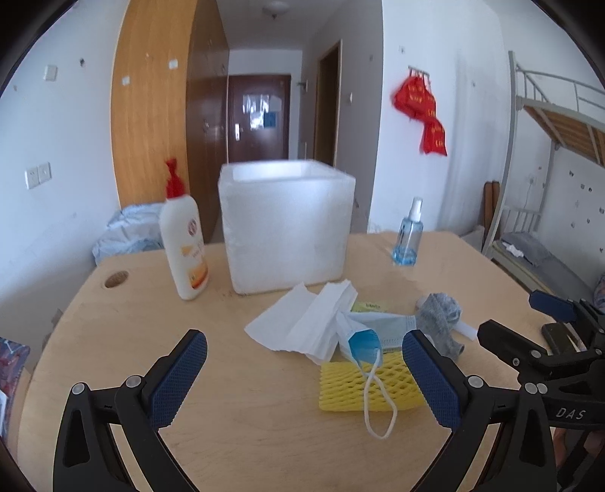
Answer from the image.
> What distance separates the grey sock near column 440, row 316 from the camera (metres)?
0.254m
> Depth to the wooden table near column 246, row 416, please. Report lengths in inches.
7.0in
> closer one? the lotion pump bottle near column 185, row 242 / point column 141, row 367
Point column 141, row 367
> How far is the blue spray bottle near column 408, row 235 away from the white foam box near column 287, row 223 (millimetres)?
235mm
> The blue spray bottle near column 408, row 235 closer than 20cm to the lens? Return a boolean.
False
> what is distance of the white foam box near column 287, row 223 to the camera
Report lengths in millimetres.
287mm
